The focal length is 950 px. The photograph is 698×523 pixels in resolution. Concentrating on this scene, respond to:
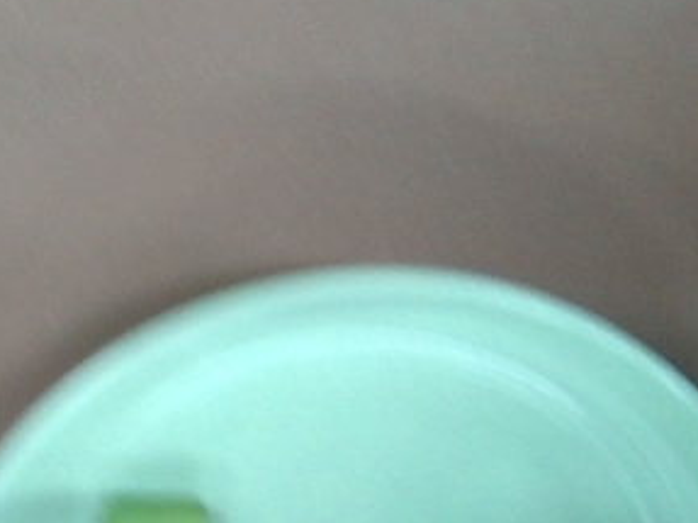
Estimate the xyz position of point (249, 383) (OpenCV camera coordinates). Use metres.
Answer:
(-0.022, 0.027, 0.209)

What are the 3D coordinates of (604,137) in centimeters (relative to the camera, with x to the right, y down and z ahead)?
(5.5, -2.7, 22.3)

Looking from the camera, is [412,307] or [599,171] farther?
[599,171]

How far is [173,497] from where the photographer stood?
0.691 ft

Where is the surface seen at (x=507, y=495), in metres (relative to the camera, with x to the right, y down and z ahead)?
(0.036, 0.054, 0.224)

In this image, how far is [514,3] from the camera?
8.50 inches

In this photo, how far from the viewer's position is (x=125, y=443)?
0.205 meters

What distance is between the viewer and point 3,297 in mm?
204

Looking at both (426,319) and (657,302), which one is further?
(657,302)

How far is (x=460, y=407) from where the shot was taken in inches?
8.61

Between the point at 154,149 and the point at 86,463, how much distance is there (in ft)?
0.235

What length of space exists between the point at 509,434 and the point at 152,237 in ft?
0.304

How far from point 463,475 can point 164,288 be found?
3.20 inches

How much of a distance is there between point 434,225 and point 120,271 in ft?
0.234

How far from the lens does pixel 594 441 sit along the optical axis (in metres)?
0.224

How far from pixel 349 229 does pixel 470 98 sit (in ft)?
0.127

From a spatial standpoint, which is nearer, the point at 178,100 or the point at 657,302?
the point at 178,100

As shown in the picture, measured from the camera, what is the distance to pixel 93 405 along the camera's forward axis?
19.0 cm

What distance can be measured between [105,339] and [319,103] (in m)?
0.071

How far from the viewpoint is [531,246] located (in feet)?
0.733

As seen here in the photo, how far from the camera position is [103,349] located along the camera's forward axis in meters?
0.206
